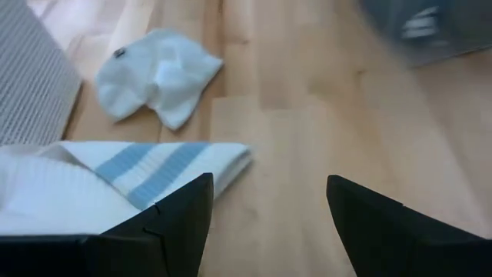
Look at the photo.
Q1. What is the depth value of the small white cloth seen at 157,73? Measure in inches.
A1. 8.4

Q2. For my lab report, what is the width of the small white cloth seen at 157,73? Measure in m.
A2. 0.080

